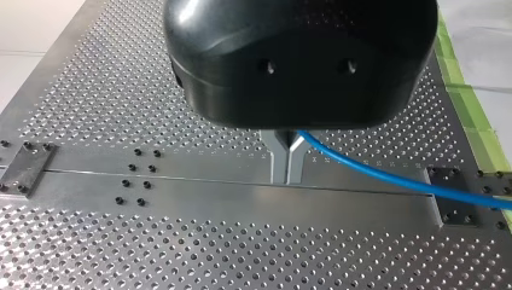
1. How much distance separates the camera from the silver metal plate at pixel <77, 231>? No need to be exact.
About 48 cm.
